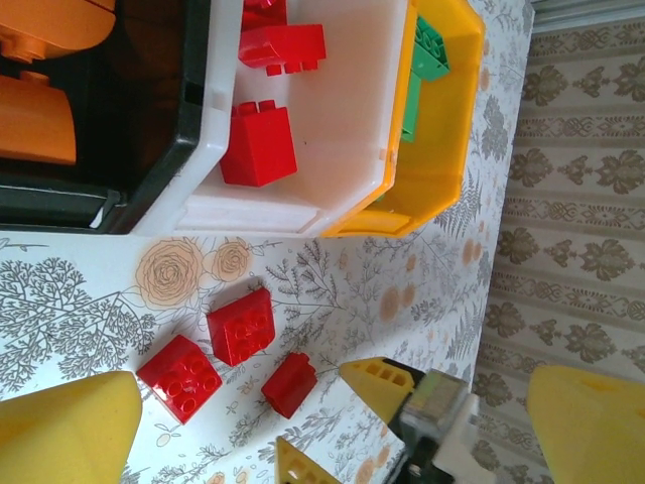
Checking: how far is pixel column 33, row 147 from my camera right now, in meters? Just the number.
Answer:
0.136
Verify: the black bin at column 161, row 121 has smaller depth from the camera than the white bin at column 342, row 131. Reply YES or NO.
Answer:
YES
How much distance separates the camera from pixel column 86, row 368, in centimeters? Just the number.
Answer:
19.5
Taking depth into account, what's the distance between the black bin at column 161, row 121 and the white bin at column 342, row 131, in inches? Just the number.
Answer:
4.8
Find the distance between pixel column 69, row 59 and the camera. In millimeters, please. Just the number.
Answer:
166
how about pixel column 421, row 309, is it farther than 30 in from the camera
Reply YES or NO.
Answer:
NO
